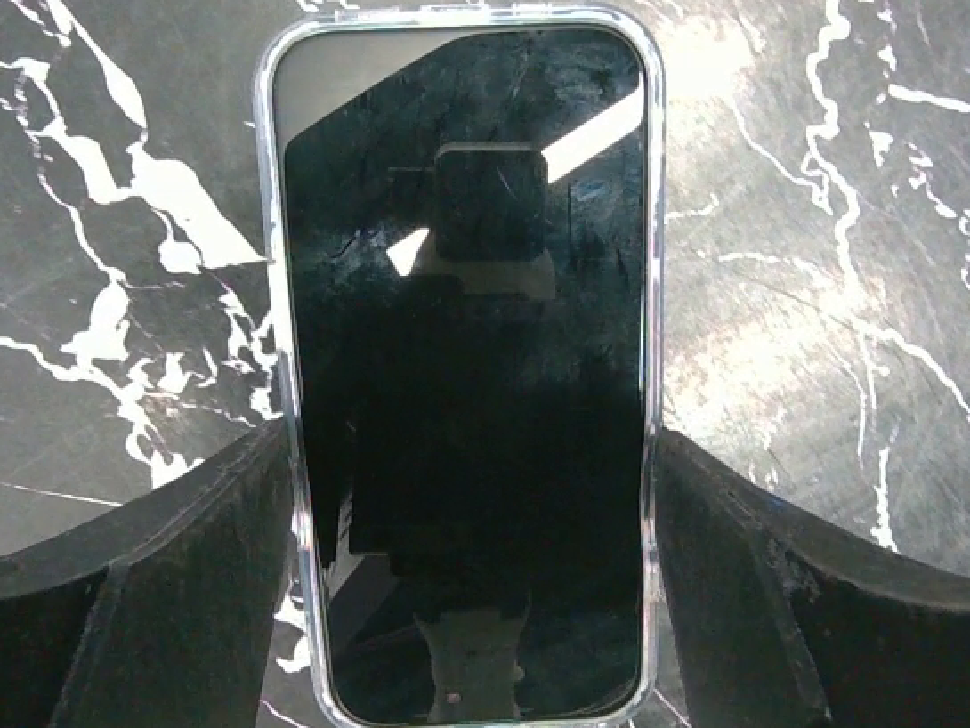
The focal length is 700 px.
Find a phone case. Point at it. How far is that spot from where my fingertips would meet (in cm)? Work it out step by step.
Where the fingertips would meet: pixel (476, 443), depth ≈ 14.9 cm
Phone case: pixel (429, 18), depth ≈ 12.6 cm
Ahead = object depth - fingertip depth = 12.6 - 14.9 = -2.3 cm
Right of the fingertips ≈ -0.8 cm
Down from the fingertips ≈ -8.0 cm
Total distance = √(ahead² + right² + down²) = √((-2.3)² + (-0.8)² + (-8.0)²) = 8.4 cm
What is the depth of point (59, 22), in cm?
13.2
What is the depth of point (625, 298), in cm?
13.6
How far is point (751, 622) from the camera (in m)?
0.092
